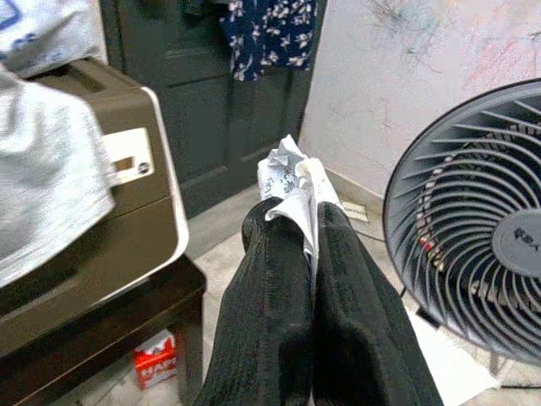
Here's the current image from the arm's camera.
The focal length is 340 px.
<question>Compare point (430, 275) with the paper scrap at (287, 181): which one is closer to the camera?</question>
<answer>the paper scrap at (287, 181)</answer>
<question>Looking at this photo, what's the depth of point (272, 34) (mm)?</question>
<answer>1017 mm</answer>
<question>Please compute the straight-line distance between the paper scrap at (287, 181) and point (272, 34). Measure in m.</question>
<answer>1.032 m</answer>
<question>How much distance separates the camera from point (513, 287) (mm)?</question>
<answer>306 mm</answer>
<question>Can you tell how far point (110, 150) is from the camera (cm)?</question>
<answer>32.2 cm</answer>
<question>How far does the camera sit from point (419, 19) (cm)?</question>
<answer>104.6 cm</answer>
